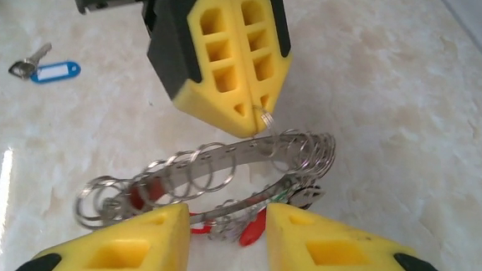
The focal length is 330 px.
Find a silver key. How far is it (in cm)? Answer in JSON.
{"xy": [24, 67], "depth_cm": 34.3}
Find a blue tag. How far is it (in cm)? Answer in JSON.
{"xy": [65, 70], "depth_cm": 35.2}
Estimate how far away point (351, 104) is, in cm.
41.2
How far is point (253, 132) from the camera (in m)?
0.142
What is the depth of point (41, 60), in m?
0.354
